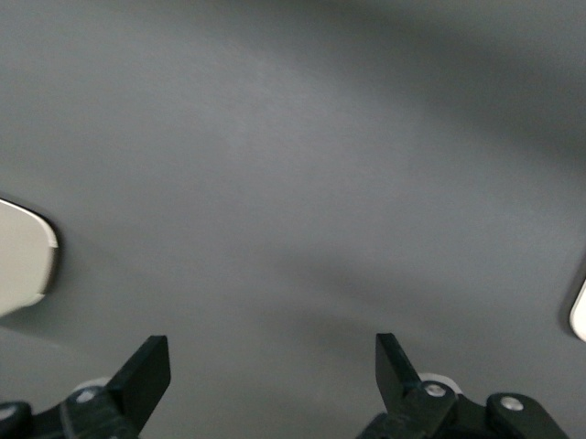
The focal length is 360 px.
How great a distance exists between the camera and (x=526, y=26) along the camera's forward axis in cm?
41.5

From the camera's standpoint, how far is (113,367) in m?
0.505

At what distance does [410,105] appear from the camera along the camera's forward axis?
434 millimetres

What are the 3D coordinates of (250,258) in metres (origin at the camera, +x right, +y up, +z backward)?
(-0.060, -0.046, -0.472)

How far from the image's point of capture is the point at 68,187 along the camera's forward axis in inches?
18.53

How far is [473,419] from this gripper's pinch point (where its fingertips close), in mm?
89

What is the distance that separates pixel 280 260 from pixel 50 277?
315 mm

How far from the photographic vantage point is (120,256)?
0.481m

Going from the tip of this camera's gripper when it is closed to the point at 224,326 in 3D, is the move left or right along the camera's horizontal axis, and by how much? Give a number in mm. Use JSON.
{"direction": "left", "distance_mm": 87}

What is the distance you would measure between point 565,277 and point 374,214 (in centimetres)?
26.1

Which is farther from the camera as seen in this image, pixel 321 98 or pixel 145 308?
pixel 145 308

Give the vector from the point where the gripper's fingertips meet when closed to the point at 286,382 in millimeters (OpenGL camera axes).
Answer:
(-3, -161, -330)

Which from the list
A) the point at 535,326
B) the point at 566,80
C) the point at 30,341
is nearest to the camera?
the point at 566,80

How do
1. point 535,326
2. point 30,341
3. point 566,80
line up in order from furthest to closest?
1. point 30,341
2. point 535,326
3. point 566,80

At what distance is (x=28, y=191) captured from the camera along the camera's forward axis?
1.555 ft

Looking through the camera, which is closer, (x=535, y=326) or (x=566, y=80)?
(x=566, y=80)

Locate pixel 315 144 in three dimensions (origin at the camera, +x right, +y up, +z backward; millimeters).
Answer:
(25, 100, -447)

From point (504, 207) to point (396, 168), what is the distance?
14.5cm

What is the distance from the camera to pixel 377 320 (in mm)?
474

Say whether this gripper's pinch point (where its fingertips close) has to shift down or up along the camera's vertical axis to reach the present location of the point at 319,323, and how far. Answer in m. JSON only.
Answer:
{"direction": "down", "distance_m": 0.073}

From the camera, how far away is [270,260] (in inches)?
18.53

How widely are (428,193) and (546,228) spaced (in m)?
0.156

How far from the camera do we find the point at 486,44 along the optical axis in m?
0.420

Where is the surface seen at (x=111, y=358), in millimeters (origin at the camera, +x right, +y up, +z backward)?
(-264, -193, -503)

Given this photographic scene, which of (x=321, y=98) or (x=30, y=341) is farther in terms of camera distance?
(x=30, y=341)

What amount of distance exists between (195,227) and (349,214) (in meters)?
0.203

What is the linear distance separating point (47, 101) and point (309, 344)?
47.2 centimetres
